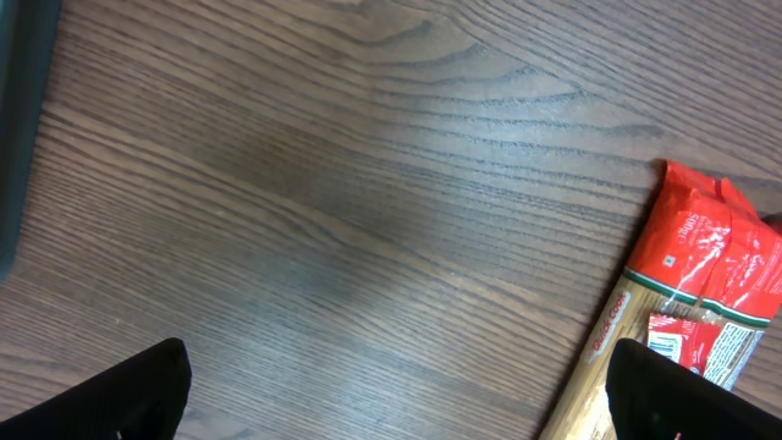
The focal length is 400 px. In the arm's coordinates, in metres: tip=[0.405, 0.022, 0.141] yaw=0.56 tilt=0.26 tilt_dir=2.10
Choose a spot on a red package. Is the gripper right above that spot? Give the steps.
Red package: pixel (679, 337)
Spot straight below the gripper: (389, 230)
Error right in the image ≈ 0.157 m
Error up in the image ≈ -0.050 m
Image right, in the arm's axes = (cos(yaw), sin(yaw)) = (cos(0.56), sin(0.56)) = (0.847, 0.531)
Image up, in the arm's axes = (-sin(yaw), cos(yaw)) = (-0.531, 0.847)
Move = error right × image right + error up × image up = 0.157 × (0.847, 0.531) + (-0.050) × (-0.531, 0.847) = (0.160, 0.041) m
Target = tip + move = (0.405, 0.022) + (0.160, 0.041) = (0.565, 0.063) m
Length of the move = √(0.160² + 0.041²) = 0.165 m
Lined up (within 0.02 m)? 0.165 ≥ 0.02, so no
